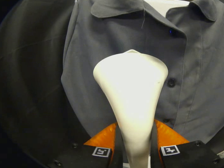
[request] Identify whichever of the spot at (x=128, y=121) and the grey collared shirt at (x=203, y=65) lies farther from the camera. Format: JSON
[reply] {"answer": "grey collared shirt at (x=203, y=65)"}
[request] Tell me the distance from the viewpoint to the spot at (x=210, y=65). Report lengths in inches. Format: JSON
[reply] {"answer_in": 4.8}
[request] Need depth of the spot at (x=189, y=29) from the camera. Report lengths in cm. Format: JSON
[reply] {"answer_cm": 11.7}
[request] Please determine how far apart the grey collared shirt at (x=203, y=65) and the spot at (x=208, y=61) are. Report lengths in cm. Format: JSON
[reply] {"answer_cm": 1.6}
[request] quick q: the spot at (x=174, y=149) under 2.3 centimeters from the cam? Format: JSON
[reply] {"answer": false}
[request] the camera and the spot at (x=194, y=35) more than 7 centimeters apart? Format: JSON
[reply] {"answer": true}
